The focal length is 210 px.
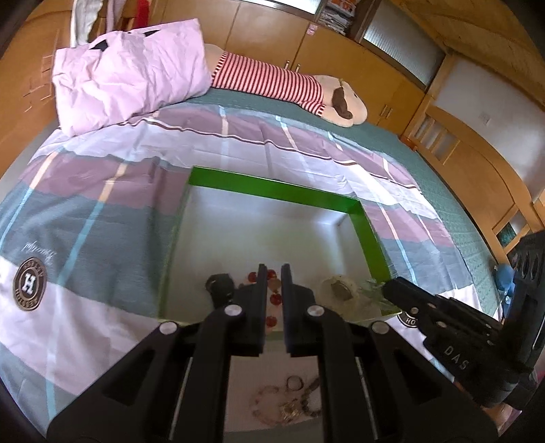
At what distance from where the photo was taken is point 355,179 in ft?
1.804

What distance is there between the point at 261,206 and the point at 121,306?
0.247m

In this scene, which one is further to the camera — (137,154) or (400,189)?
(400,189)

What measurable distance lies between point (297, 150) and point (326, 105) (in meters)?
0.490

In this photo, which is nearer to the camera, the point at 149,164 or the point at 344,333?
the point at 344,333

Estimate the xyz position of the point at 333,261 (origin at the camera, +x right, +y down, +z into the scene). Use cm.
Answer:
(10.0, 6.6, 33.2)

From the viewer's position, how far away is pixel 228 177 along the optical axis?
284mm

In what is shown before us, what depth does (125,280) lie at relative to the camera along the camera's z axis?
0.202 m

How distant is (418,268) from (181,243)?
0.483 m

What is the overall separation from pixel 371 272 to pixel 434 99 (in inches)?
65.24

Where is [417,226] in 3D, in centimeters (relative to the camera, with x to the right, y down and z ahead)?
(40.7, 1.7, 48.8)

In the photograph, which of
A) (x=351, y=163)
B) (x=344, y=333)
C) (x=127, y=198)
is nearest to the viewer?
(x=344, y=333)

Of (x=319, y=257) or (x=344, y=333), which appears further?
(x=319, y=257)

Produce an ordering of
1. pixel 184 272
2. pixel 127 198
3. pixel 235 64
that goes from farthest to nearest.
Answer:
pixel 235 64 → pixel 127 198 → pixel 184 272

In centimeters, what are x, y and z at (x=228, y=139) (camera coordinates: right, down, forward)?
(-10.7, -19.8, 47.6)

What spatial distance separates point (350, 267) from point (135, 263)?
32.2 centimetres

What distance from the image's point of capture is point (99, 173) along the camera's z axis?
28.0 centimetres

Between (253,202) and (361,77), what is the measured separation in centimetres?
125.1

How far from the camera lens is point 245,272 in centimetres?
27.0

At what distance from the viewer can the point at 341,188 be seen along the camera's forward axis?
487 millimetres

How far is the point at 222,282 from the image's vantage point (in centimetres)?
20.3

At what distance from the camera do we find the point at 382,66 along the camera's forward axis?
936 millimetres

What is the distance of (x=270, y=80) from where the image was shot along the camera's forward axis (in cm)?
78.0
